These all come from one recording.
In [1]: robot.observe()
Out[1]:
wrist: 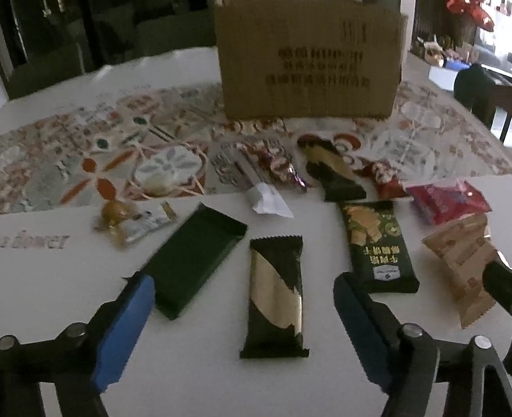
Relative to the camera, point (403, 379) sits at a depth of 51 millimetres.
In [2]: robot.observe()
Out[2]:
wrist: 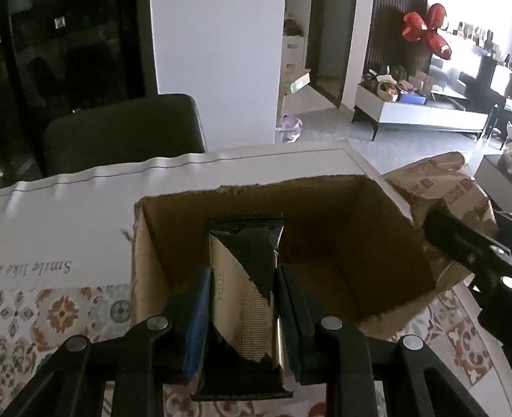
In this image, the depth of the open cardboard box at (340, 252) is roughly 339 millimetres.
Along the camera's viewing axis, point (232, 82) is 1192 millimetres out.
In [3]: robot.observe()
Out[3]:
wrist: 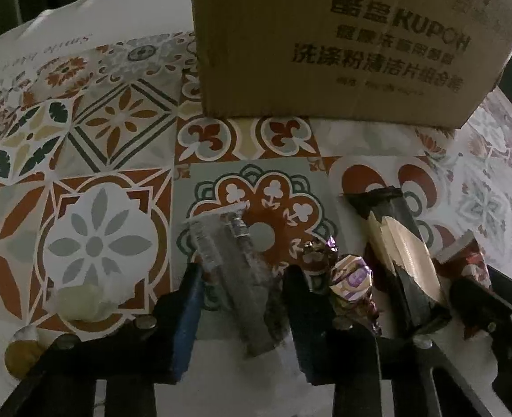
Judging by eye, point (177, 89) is 191 millimetres from the camera.
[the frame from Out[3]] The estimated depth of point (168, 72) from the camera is 201 millimetres.
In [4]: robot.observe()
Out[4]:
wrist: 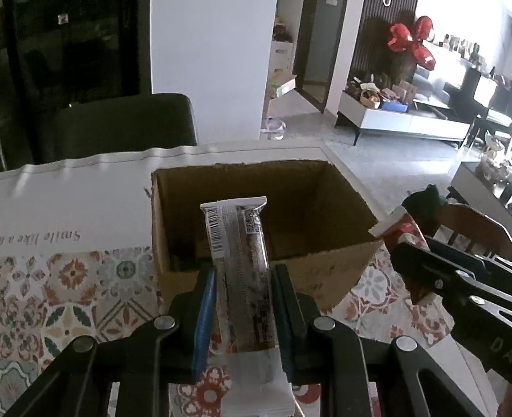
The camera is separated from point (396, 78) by 2196 millimetres.
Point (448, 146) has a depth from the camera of 2811 millimetres.
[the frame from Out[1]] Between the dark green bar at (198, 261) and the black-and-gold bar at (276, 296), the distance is 61 millimetres.
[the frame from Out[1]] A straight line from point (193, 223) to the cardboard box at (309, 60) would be 219 millimetres long.
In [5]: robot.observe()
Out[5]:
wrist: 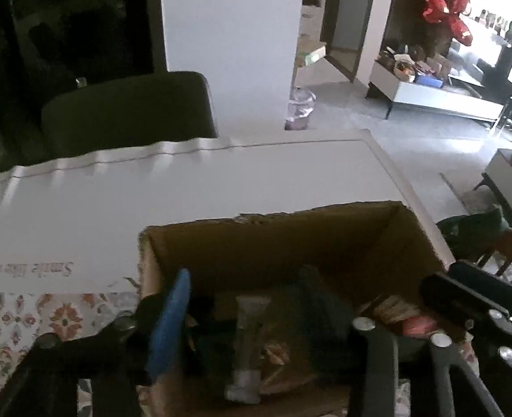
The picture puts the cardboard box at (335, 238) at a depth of 250 millimetres.
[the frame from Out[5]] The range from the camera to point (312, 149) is 506 millimetres.
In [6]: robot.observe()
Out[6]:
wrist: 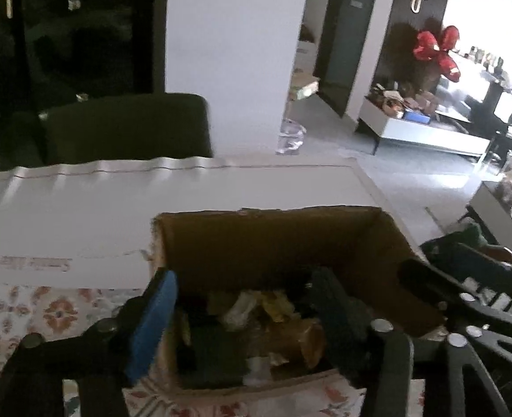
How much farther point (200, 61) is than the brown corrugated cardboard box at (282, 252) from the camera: 780 millimetres.
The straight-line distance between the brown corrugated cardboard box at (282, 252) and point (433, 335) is 172 millimetres.
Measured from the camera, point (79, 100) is 1095 millimetres away.
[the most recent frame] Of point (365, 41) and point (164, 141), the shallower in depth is point (164, 141).
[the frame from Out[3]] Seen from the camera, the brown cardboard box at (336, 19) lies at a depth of 110 millimetres.
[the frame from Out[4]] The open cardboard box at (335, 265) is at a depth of 260 millimetres.
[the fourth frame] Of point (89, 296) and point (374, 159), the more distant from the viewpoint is point (374, 159).
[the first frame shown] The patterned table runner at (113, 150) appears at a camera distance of 310 millimetres.
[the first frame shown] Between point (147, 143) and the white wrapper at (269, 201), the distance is 188 millimetres.
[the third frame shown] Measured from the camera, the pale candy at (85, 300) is 113 millimetres away.
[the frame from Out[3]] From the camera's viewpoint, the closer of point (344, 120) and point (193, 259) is point (193, 259).
